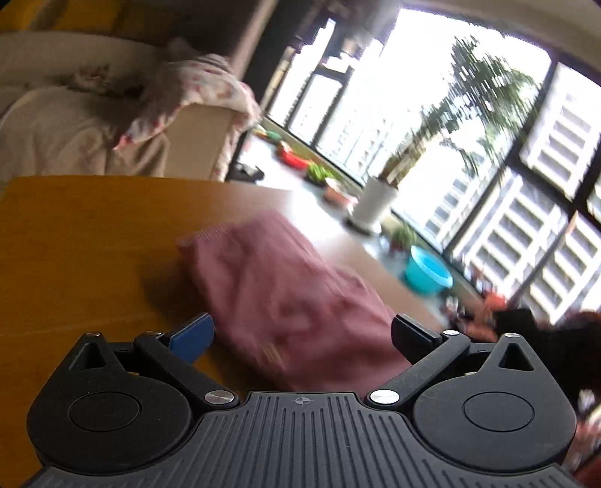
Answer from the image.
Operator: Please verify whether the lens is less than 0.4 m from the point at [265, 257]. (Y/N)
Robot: Y
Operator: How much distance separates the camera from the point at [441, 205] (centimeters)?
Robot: Looks like 209.7 cm.
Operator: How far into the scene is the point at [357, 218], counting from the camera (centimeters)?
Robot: Depth: 223.3 cm.
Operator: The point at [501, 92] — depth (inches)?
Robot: Depth: 56.6 in.
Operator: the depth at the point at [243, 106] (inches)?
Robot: 34.1 in or so.
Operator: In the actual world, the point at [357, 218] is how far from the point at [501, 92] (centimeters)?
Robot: Estimated: 157.9 cm.
